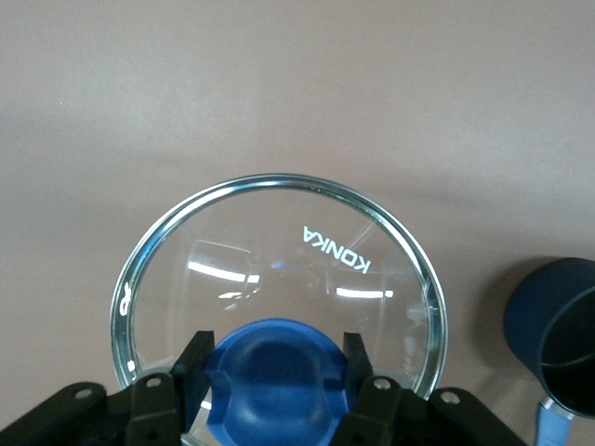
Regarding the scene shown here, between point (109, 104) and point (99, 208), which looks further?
point (99, 208)

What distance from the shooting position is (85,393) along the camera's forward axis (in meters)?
0.104

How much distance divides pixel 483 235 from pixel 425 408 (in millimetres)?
386

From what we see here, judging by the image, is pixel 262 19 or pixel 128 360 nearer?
pixel 128 360

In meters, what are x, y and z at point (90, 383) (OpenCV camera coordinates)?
(-0.065, 0.048, 0.110)

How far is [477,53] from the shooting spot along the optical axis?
1.301 ft

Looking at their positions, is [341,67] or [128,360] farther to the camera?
[341,67]

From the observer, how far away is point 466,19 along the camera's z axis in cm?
38.9

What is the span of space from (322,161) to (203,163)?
14.1cm

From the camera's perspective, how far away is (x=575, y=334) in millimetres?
459

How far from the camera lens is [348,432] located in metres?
0.086

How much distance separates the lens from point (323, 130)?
1.365 feet

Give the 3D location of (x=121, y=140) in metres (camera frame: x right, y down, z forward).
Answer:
(-0.210, -0.101, 0.420)

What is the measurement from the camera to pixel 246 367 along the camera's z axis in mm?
137

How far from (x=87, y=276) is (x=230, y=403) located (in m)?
0.406

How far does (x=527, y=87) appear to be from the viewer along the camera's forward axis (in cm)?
40.4

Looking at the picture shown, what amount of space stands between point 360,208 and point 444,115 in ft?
0.924

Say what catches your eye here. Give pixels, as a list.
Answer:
- glass lid [279, 279]
